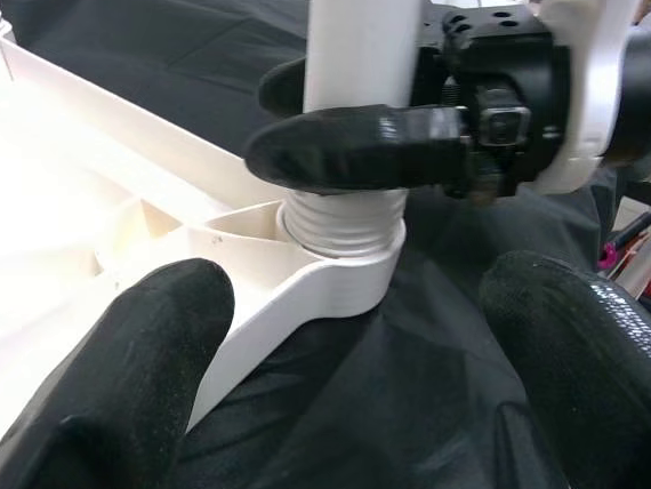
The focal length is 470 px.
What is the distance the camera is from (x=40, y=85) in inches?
10.22

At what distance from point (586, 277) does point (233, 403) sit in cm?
12.1

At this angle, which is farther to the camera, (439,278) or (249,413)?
(439,278)

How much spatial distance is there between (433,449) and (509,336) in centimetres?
8.4

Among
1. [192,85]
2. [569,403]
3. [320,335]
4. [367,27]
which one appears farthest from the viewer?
[192,85]

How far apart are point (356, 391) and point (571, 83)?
120 millimetres

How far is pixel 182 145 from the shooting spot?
0.704 feet

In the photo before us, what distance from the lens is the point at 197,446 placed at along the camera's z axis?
14.5 centimetres

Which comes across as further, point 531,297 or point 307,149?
point 307,149

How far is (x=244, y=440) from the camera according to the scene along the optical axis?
0.488 feet

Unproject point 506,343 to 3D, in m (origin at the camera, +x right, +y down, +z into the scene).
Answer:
(0.035, 0.019, 0.090)

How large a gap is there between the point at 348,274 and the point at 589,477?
0.113 m

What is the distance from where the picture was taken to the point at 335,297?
0.180 m

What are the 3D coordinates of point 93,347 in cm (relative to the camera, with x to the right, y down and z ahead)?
(-3.2, 1.4, 6.3)

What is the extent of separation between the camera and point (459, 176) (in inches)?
5.44

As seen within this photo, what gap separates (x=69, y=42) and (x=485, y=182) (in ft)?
1.201

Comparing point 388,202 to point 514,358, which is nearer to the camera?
point 514,358

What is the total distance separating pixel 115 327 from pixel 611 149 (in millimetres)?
147

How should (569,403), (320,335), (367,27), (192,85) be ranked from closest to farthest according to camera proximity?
(569,403), (367,27), (320,335), (192,85)

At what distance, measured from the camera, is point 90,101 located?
0.789 feet

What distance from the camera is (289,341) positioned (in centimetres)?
18.0

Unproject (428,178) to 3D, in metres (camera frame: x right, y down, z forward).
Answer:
(0.031, -0.019, 0.137)

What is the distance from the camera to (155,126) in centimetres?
21.9
